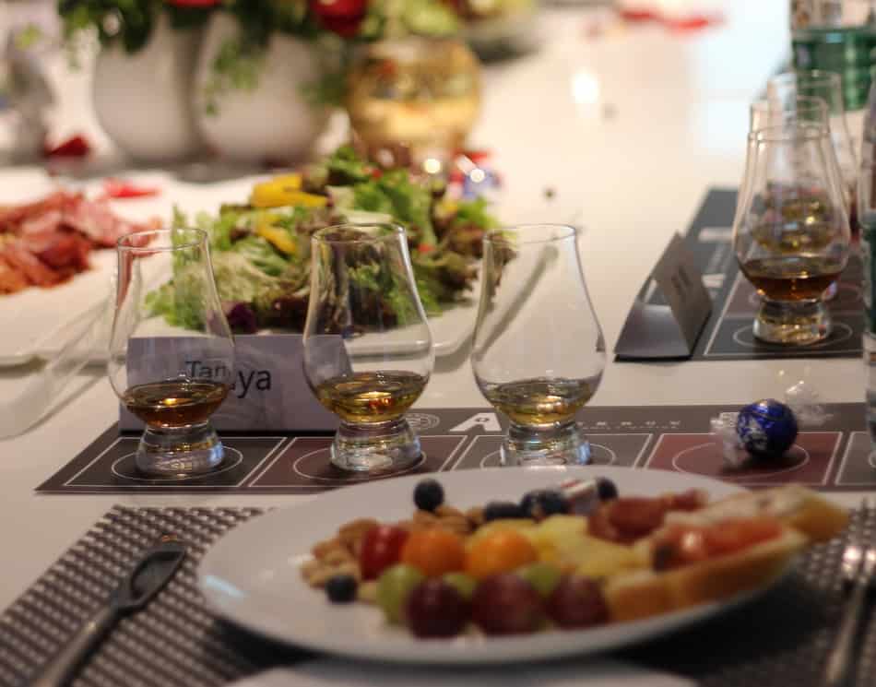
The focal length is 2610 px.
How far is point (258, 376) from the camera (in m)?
1.33
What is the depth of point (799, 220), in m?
1.42
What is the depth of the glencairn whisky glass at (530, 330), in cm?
121.6
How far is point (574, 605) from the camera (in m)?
0.99
